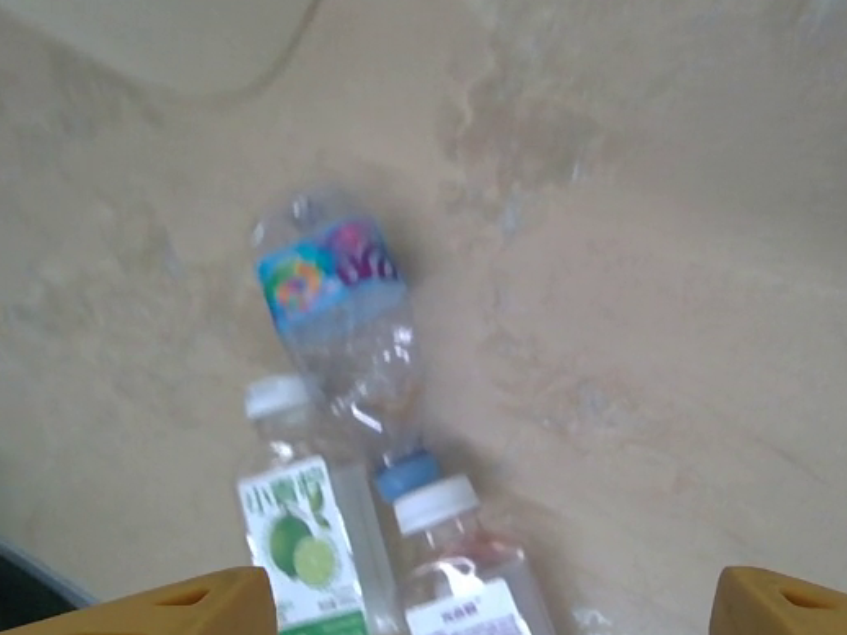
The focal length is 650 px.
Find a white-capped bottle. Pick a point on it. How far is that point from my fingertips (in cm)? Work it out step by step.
Where the fingertips would meet: at (493, 596), depth ≈ 9.4 cm
White-capped bottle: at (308, 511), depth ≈ 31.7 cm
Ahead = object depth − fingertip depth = 31.7 − 9.4 = 22.3 cm
Right of the fingertips ≈ -9.0 cm
Down from the fingertips ≈ 3.9 cm
Distance = √(ahead² + right² + down²) = √(22.3² + (-9.0)² + 3.9²) = 24.4 cm
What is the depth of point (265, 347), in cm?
38.3
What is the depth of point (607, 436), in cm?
32.0
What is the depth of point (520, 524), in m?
0.327
